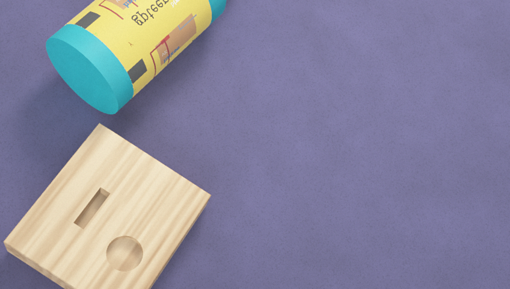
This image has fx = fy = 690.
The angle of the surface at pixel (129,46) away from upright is 62°.
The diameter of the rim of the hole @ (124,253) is 23 millimetres.
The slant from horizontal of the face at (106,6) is 26°.
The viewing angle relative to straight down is 26°.
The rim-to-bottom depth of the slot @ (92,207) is 11 millimetres.
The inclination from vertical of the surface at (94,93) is 0°.
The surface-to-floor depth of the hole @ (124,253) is 6 millimetres.
